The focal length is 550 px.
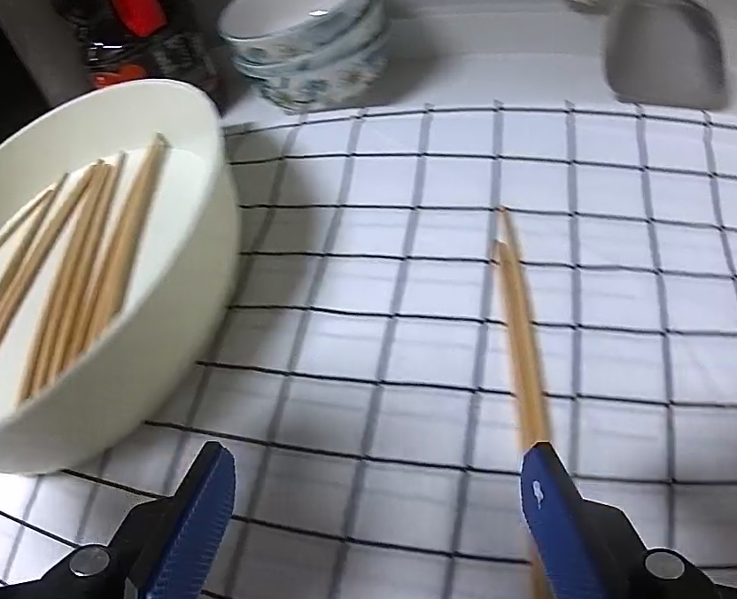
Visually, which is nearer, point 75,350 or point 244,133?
point 75,350

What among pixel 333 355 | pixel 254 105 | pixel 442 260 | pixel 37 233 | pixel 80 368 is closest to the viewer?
pixel 80 368

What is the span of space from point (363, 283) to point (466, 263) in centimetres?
5.6

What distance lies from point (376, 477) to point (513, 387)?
0.074m

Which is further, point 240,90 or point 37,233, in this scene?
point 240,90

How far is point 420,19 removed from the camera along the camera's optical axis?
1.335 ft

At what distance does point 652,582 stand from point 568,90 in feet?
1.254

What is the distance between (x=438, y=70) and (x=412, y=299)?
23.1 centimetres

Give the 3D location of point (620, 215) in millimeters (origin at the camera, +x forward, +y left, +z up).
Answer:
(288, -144, 50)

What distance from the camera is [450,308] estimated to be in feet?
0.900

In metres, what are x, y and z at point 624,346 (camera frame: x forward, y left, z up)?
(0.242, -0.124, -0.021)

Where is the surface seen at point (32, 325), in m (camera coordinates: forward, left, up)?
(0.300, 0.214, -0.014)

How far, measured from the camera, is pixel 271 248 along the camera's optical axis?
1.063 feet

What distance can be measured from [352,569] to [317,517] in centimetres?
2.9

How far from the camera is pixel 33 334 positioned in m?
0.295

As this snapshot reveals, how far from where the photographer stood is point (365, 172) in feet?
1.110

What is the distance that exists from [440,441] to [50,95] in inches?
18.17

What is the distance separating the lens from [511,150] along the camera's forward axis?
12.58 inches

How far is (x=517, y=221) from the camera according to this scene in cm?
30.0

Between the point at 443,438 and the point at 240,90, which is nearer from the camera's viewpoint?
the point at 443,438

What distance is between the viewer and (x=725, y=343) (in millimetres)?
229

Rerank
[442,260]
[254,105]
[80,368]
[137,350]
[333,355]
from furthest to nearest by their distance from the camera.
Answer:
[254,105] → [442,260] → [333,355] → [137,350] → [80,368]

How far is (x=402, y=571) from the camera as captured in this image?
20.3 cm
